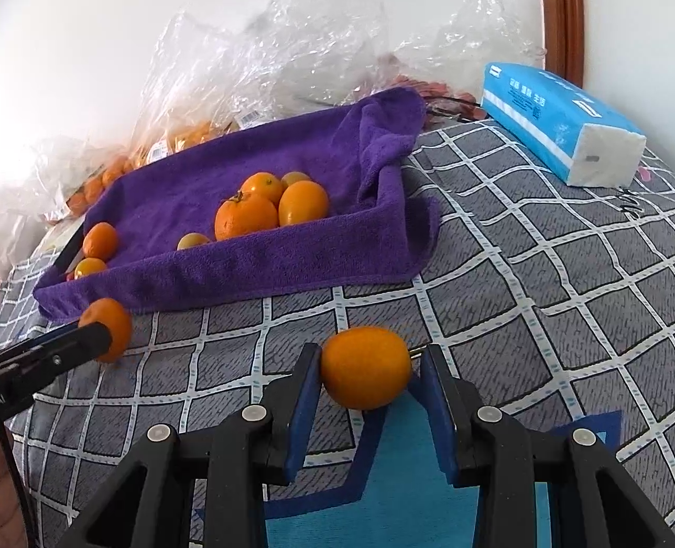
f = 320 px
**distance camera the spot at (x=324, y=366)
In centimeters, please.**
Around 10.9 centimeters.

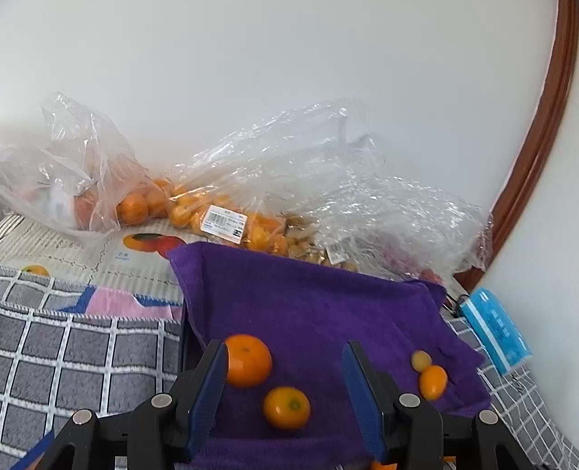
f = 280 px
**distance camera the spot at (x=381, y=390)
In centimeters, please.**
Around 7.5 centimeters.

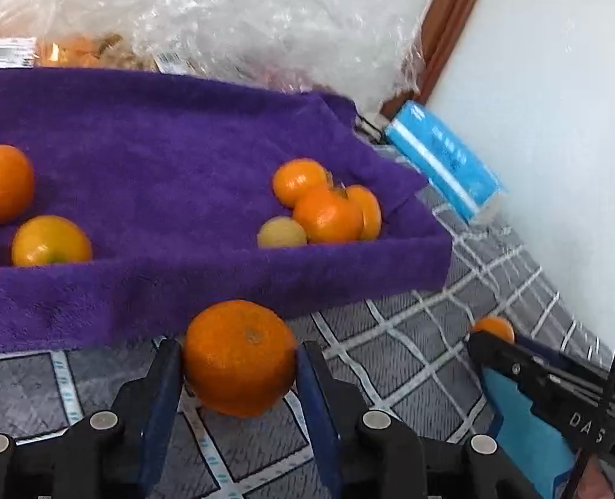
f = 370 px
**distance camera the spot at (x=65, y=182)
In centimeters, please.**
Around 16.8 centimeters.

